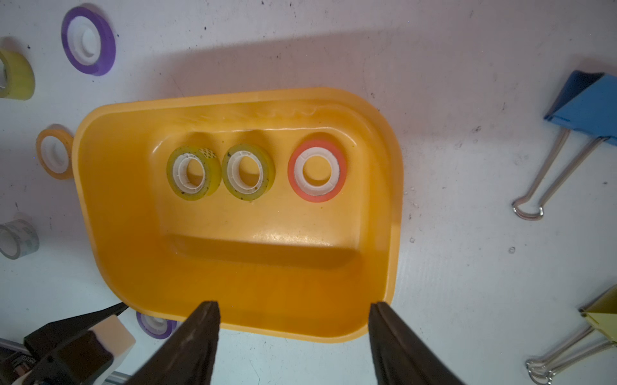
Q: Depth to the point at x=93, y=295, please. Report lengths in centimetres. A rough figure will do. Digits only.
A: 29
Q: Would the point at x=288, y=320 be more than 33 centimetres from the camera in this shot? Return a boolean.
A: False
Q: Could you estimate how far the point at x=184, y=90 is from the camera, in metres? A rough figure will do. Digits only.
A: 0.21
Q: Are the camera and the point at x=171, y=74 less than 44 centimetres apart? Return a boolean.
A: True
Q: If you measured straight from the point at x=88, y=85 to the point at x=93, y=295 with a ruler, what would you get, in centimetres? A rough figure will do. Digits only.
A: 25
